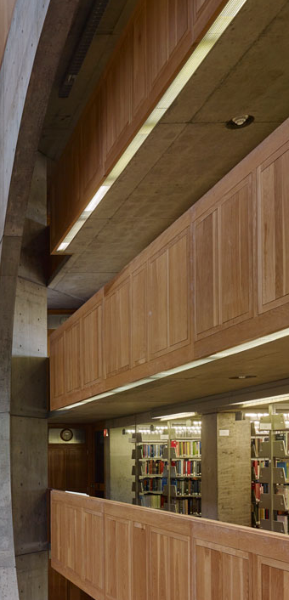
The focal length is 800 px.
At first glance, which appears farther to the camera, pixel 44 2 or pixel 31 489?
pixel 31 489

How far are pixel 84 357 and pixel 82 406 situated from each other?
5.38ft

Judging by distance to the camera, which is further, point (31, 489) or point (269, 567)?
point (31, 489)

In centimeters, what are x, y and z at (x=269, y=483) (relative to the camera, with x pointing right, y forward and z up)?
(123, 783, -182)

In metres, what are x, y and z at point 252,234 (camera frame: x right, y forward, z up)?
(0.54, 4.19, 0.32)

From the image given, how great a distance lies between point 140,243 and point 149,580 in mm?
5216

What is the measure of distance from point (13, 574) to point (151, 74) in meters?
6.34

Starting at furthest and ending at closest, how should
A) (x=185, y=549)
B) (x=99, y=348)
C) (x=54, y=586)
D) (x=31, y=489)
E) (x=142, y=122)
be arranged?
(x=54, y=586), (x=31, y=489), (x=99, y=348), (x=142, y=122), (x=185, y=549)

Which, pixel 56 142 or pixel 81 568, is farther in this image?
pixel 56 142

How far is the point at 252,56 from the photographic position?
215 inches

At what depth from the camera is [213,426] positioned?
8163mm

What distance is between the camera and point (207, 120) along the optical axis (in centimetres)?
652

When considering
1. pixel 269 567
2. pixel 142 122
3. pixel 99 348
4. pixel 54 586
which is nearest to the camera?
pixel 269 567

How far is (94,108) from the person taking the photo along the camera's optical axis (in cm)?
789

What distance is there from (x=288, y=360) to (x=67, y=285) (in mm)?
8244

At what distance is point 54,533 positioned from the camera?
10.1 m

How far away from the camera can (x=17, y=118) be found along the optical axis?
8002 mm

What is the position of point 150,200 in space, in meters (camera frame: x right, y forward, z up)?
(0.06, 8.52, 1.01)

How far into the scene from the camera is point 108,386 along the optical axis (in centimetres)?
735

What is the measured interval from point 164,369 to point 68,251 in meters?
5.39

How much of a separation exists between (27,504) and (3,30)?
5.84m

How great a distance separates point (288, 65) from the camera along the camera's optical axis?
562 centimetres

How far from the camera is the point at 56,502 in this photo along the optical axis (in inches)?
393
